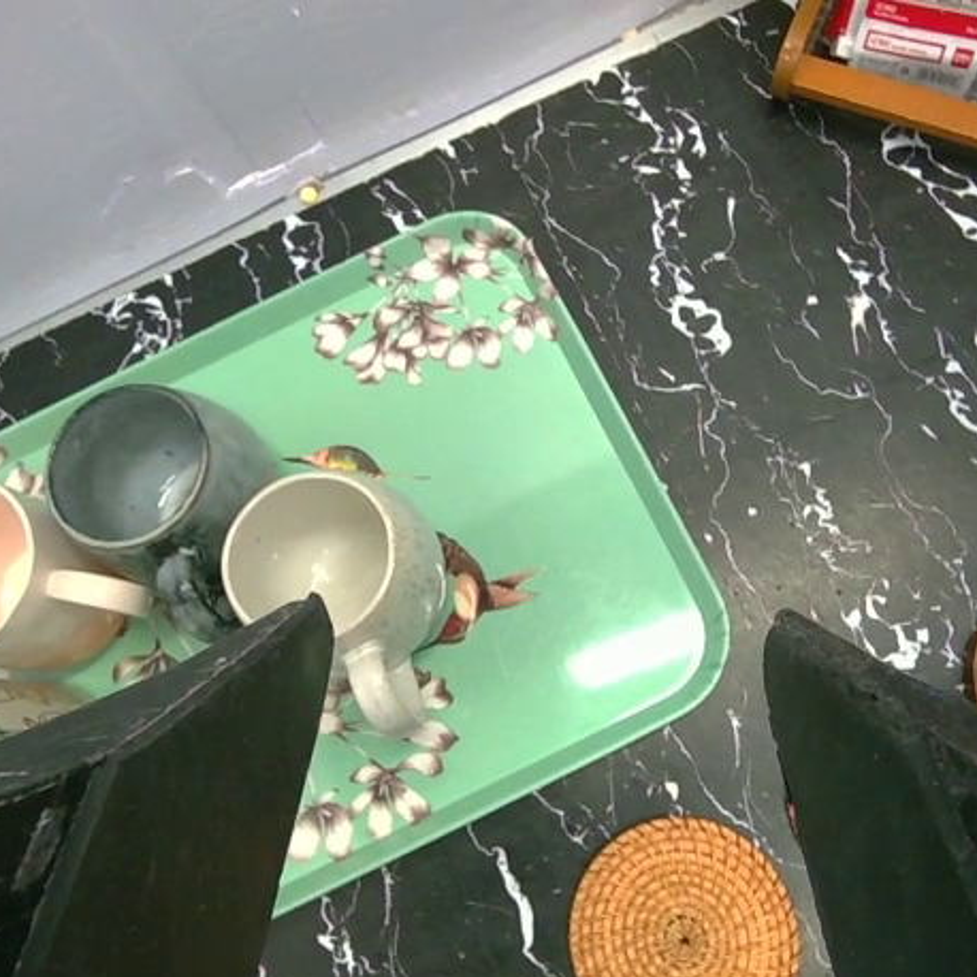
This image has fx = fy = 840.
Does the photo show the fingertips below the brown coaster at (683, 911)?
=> no
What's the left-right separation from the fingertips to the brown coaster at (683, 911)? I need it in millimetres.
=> right 64
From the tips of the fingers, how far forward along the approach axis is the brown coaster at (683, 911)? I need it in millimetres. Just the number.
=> 30
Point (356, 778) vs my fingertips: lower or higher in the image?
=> lower
